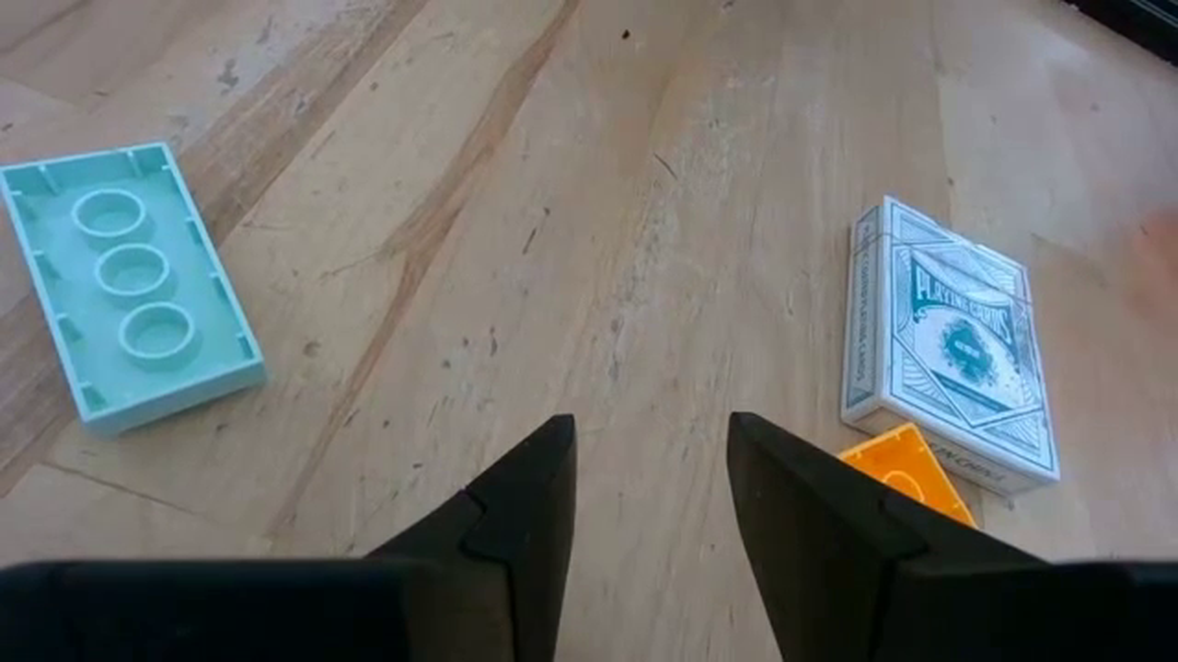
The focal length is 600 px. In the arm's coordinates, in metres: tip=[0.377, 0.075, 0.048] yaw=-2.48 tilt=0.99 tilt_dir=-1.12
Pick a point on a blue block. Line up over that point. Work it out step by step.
Blue block: pixel (150, 328)
Spot straight below the gripper: (577, 511)
Gap right in the picture ≈ -0.098 m
Gap up in the picture ≈ 0.023 m
Picture right, in the arm's axes = (cos(yaw), sin(yaw)) = (cos(-2.48), sin(-2.48)) = (-0.789, -0.614)
Picture up, in the arm's axes = (-sin(yaw), cos(yaw)) = (0.614, -0.789)
Move = gap right · picture right + gap up · picture up = -0.098 · (-0.789, -0.614) + 0.023 · (0.614, -0.789) = (0.091, 0.042) m
Goal = tip + move = (0.377, 0.075) + (0.091, 0.042) = (0.468, 0.117) m
Distance to move = √(0.091² + 0.042²) = 0.100 m
Lined up before moving (within 0.02 m)? 0.100 ≥ 0.02, so no
